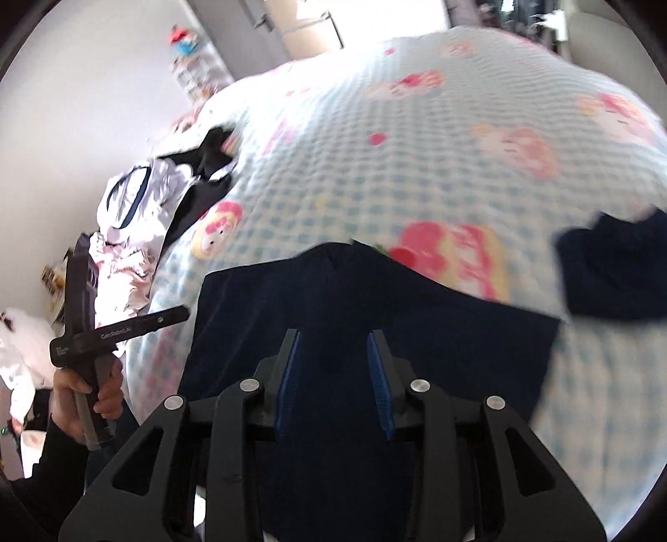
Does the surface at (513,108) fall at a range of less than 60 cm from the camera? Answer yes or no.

yes

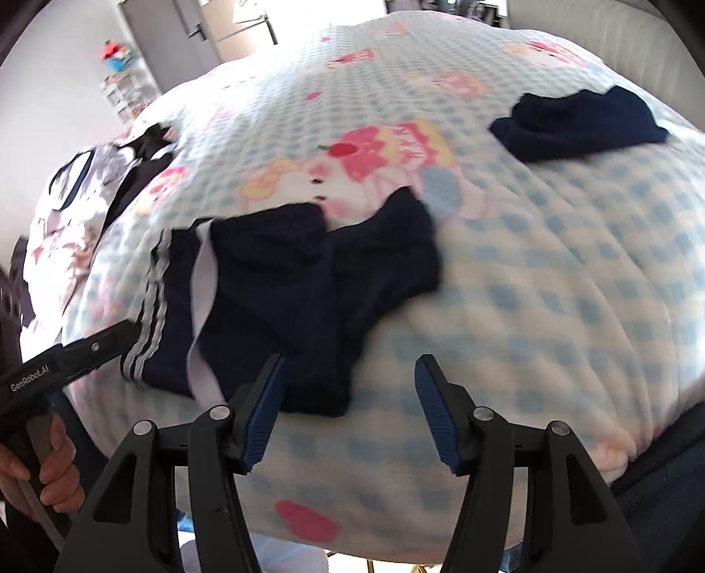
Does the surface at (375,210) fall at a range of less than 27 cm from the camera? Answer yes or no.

yes

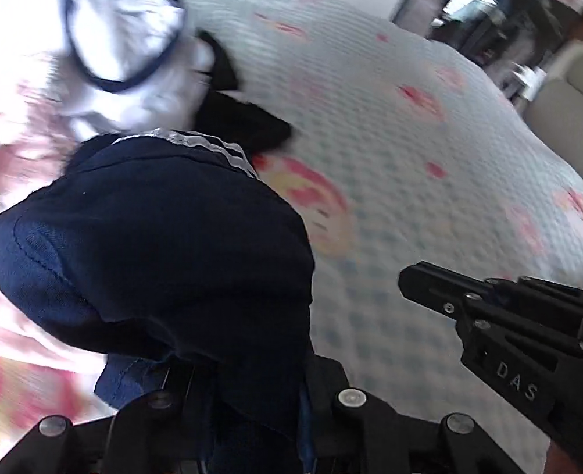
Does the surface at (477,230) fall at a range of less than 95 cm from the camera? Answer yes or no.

yes

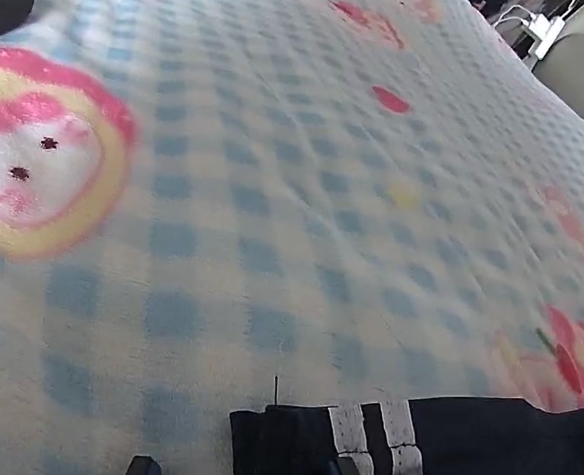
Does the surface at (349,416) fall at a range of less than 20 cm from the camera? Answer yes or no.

yes

